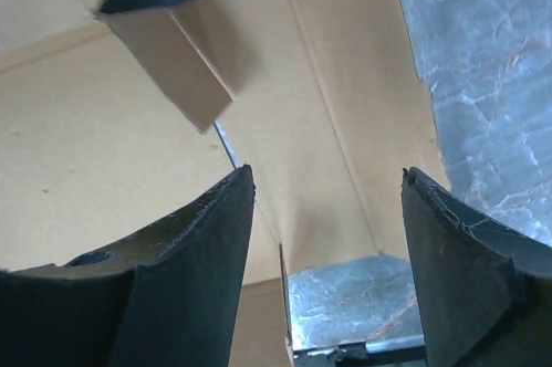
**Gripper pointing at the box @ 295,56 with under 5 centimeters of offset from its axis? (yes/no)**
Yes.

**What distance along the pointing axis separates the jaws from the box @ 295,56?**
9.2 centimeters in the pointing direction.

